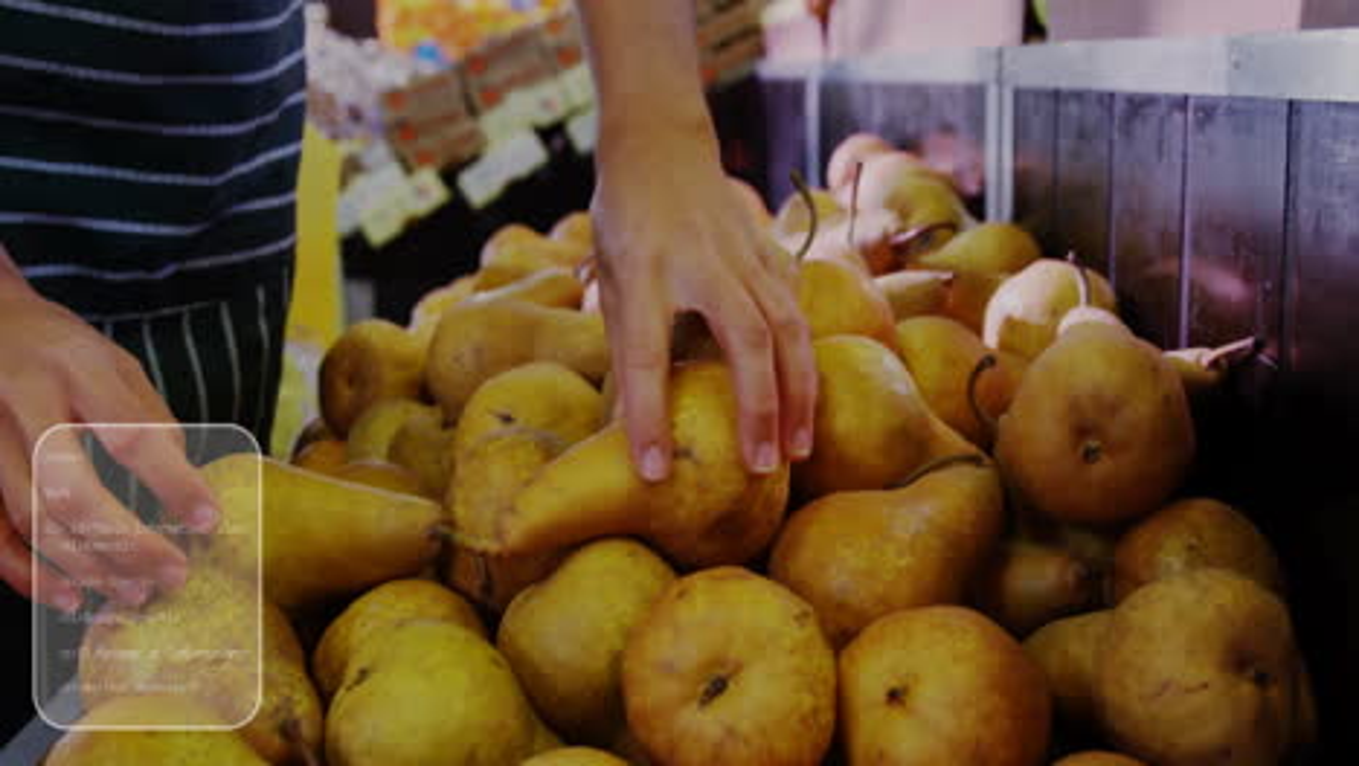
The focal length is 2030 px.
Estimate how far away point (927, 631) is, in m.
0.745
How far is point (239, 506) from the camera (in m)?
0.799
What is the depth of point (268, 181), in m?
1.092
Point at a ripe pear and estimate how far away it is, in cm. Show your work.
Pixel: (657, 509)
Endpoints: (457, 532), (785, 465)
Apparent size = √((785 − 457)² + (532 − 465)²) = 335 px
Real size ≈ 13.0 cm
Distance from the camera = focal length × real size / apparent size = 2030 × 13.0 / 335 = 78.8 cm
